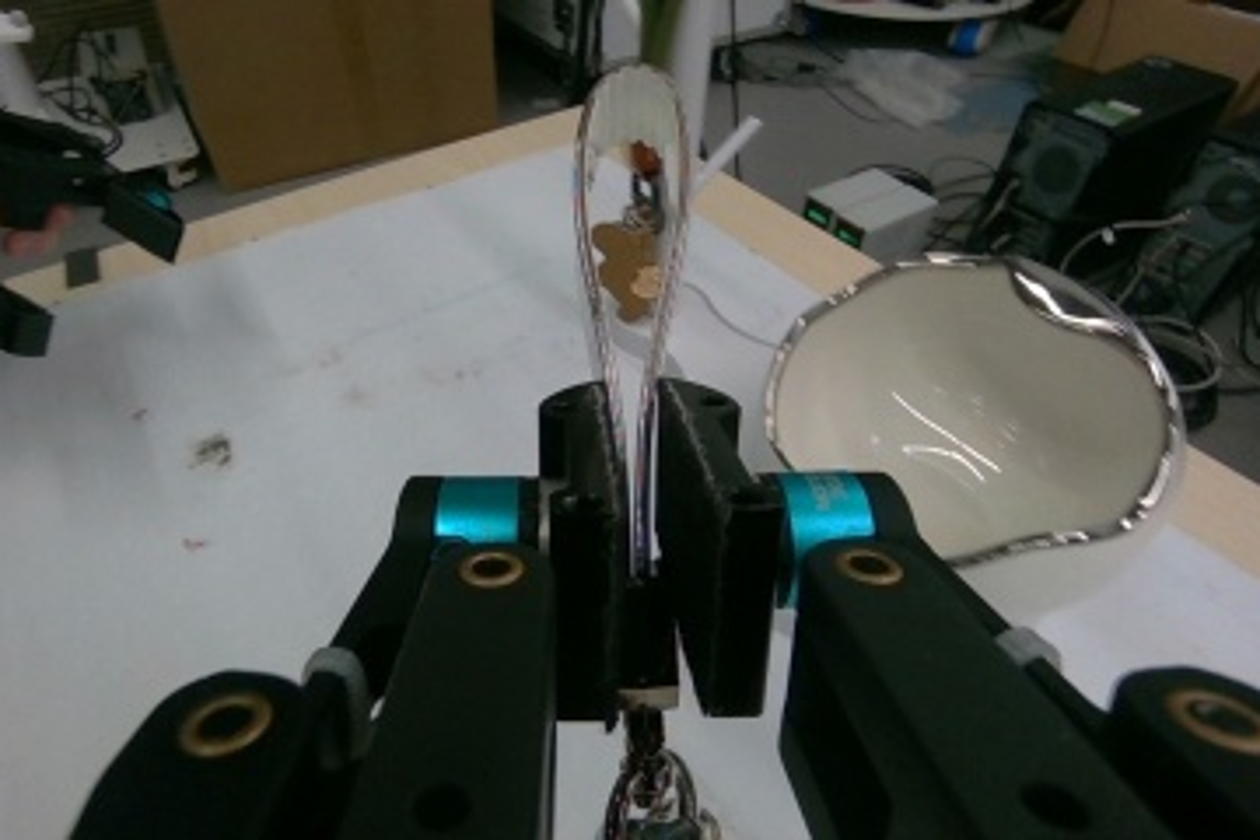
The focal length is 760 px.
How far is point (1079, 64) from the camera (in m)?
2.12
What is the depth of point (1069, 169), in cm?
129.5
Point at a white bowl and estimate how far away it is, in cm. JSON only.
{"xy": [967, 376], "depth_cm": 30.7}
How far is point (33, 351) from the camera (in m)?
0.29
